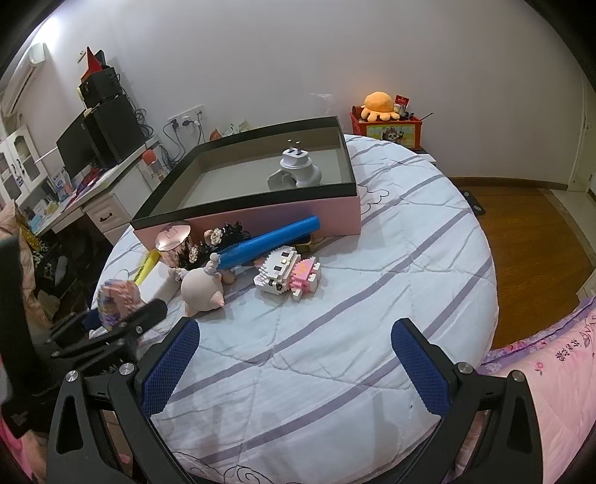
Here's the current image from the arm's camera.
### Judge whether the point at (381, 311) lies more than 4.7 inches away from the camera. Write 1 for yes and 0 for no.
1

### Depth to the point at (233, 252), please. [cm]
20.2 centimeters

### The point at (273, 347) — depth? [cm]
16.6 centimeters

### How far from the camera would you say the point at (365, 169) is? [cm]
30.6 centimeters

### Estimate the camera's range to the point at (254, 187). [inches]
12.9 inches

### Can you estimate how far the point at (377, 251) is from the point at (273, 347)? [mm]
126 millimeters

